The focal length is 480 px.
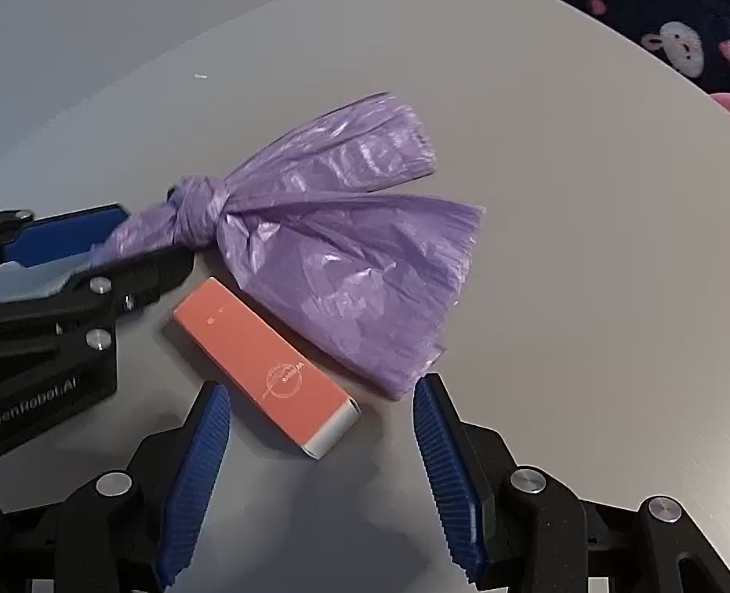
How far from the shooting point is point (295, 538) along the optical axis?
13.0 cm

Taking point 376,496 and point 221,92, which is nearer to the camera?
point 376,496

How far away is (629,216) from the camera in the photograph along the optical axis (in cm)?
16.6

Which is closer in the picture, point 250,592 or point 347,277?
point 250,592

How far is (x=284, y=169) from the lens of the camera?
0.18m

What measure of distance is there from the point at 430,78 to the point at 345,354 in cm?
15.0

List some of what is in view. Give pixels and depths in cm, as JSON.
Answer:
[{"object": "small flat salmon-pink rectangular box", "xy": [263, 363], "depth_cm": 13.9}, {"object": "bag", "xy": [343, 238], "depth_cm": 16.7}]

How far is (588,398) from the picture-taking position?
137 millimetres

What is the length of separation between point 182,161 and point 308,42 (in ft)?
0.36

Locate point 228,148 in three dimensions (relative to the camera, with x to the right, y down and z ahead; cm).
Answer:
(-6.6, -7.2, 22.0)

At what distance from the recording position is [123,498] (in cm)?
6.9

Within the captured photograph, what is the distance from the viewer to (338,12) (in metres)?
0.27

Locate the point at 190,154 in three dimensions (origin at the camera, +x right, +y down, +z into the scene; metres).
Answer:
(-0.086, -0.071, 0.222)

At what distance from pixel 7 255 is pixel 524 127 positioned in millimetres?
223

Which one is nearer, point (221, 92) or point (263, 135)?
point (263, 135)

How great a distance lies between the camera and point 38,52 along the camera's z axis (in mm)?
235

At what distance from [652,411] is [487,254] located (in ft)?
0.26

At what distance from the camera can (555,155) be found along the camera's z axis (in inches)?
7.31
